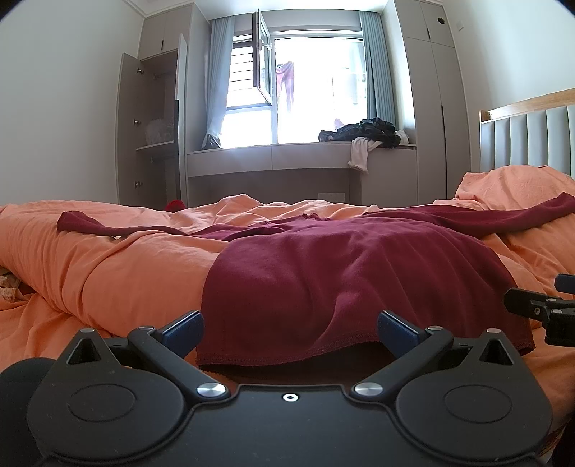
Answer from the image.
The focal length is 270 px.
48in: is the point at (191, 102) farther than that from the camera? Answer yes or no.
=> Yes.
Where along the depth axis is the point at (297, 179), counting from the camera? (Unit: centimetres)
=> 256.3cm.
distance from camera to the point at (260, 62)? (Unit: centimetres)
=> 193.5cm.
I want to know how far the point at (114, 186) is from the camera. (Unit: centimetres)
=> 183.3cm.
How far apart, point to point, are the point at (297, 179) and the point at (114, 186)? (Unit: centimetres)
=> 169.9cm.
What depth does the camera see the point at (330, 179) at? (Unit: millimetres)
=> 2550mm.
